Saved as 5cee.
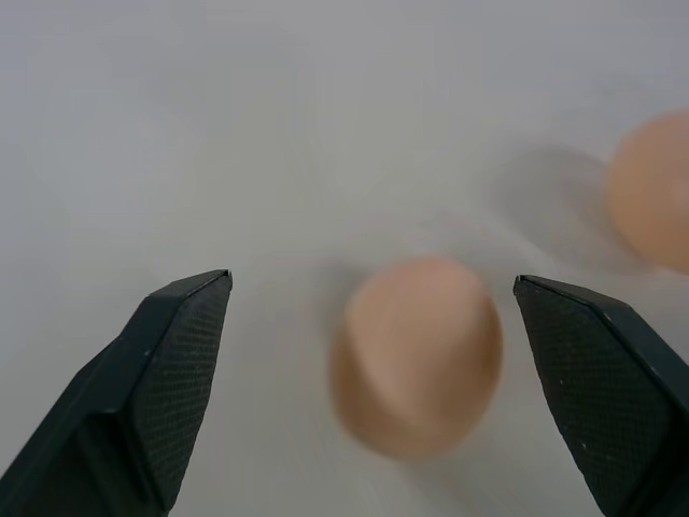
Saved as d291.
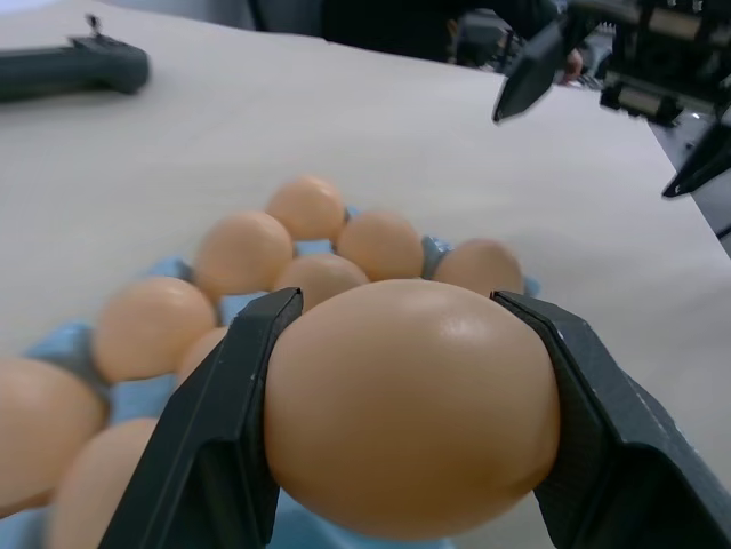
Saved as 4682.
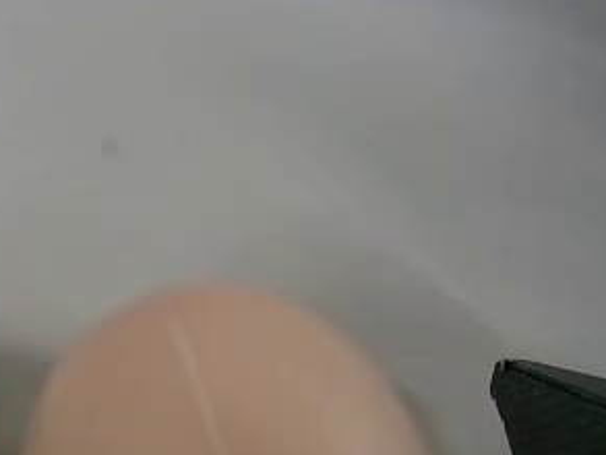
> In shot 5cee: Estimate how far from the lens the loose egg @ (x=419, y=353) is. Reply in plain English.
Measured from the camera, the loose egg @ (x=419, y=353) is 88 millimeters away.
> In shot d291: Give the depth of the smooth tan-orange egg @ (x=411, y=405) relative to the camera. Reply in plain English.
The camera is separated from the smooth tan-orange egg @ (x=411, y=405) by 62 millimeters.
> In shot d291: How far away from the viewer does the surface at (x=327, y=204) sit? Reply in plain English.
The z-distance from the camera to the surface at (x=327, y=204) is 245 millimeters.
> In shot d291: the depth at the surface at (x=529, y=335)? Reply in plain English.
Seen from the camera, the surface at (x=529, y=335) lies at a depth of 73 millimeters.
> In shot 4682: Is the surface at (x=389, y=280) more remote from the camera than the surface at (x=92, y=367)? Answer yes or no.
Yes.
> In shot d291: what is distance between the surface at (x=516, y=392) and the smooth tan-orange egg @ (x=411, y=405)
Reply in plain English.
Straight-line distance, the surface at (x=516, y=392) to the smooth tan-orange egg @ (x=411, y=405): 16 millimeters.
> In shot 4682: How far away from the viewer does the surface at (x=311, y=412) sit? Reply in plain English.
Looking through the camera, the surface at (x=311, y=412) is about 84 millimeters away.
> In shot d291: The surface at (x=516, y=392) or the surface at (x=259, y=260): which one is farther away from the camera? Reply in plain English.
Between the surface at (x=516, y=392) and the surface at (x=259, y=260), the object deeper in the scene is the surface at (x=259, y=260).
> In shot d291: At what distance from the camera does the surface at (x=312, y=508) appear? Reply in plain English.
The range from the camera to the surface at (x=312, y=508) is 67 millimeters.
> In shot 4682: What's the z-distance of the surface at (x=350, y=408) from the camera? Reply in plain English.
Seen from the camera, the surface at (x=350, y=408) lies at a depth of 88 millimeters.
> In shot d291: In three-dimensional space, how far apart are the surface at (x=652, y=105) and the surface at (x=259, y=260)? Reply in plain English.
Straight-line distance, the surface at (x=652, y=105) to the surface at (x=259, y=260): 206 millimeters.
